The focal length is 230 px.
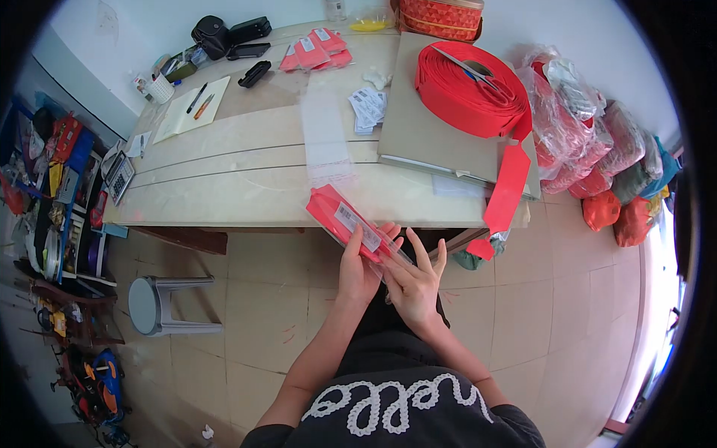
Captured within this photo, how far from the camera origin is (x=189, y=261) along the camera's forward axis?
1195mm

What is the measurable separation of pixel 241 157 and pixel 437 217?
0.424m

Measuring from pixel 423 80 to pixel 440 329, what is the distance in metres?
0.445

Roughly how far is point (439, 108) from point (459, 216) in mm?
216

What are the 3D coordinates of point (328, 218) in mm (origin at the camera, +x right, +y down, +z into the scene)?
(-51, -8, 381)

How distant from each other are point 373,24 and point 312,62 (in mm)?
269

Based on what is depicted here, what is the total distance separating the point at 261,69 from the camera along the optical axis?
1.646 feet

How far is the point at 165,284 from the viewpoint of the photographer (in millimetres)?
732

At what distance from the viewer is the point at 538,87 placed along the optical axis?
0.536 meters

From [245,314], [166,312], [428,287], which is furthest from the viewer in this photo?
[245,314]

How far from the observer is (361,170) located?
42.0cm

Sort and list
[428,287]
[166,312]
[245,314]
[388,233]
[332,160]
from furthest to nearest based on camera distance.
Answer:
1. [245,314]
2. [166,312]
3. [332,160]
4. [388,233]
5. [428,287]

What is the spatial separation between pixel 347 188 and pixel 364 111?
0.178 meters

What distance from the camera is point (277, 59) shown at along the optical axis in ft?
1.761

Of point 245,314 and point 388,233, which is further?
point 245,314

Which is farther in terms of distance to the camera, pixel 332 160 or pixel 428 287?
pixel 332 160

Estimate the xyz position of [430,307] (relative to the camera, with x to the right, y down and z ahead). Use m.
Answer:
(0.105, 0.120, 0.306)

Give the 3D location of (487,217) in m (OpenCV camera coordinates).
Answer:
(0.244, -0.013, 0.384)

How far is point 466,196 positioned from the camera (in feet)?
1.334

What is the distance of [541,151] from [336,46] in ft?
2.968

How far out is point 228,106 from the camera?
1.630ft

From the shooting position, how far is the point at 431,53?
37.2 cm

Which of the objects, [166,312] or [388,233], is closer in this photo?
[388,233]
